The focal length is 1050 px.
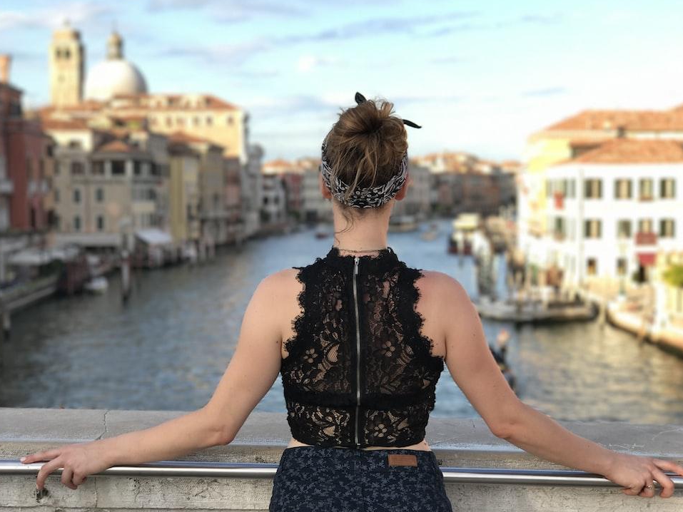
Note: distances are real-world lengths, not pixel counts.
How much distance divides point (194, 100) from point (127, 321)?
162ft

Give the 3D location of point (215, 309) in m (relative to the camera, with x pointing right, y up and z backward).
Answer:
(-3.89, -1.64, -32.19)

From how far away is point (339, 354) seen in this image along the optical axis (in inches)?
61.1

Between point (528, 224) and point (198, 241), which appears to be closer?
point (528, 224)

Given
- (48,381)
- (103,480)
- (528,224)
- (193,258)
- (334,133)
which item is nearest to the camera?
(334,133)

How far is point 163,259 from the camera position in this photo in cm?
5105

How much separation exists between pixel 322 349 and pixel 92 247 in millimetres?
48284

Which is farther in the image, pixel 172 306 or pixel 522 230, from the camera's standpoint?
pixel 522 230

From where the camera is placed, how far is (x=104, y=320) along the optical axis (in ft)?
96.2

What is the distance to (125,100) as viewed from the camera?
74094 millimetres

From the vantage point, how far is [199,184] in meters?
65.3

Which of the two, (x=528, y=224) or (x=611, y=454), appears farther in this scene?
(x=528, y=224)

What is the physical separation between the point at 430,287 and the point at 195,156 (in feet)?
201

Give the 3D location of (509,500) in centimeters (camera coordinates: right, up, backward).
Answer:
(31, -44, -190)

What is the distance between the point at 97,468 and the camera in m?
1.81

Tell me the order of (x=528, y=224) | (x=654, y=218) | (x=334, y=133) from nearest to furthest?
(x=334, y=133)
(x=654, y=218)
(x=528, y=224)

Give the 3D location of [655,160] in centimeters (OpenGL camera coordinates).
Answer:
(983, 298, -3281)

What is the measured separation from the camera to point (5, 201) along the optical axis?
34.9 meters

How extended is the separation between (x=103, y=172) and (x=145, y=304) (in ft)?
52.8

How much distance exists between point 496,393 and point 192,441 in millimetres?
499

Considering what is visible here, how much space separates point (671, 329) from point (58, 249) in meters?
21.6

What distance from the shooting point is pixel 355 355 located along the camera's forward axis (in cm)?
155

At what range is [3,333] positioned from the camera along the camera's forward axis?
2517 cm
